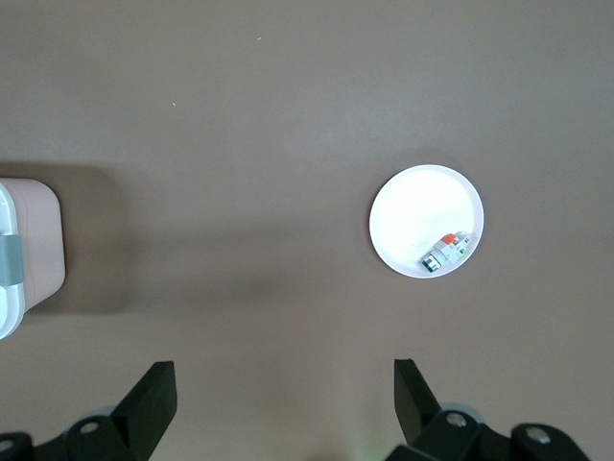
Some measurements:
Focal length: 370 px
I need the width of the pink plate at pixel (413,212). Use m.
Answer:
It's about 0.189 m across.
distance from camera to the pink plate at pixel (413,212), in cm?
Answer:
I'd say 60.9 cm.
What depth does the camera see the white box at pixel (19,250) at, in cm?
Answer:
Looks like 47.4 cm.
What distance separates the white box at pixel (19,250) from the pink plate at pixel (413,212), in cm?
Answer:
Somewhere around 56.3 cm.
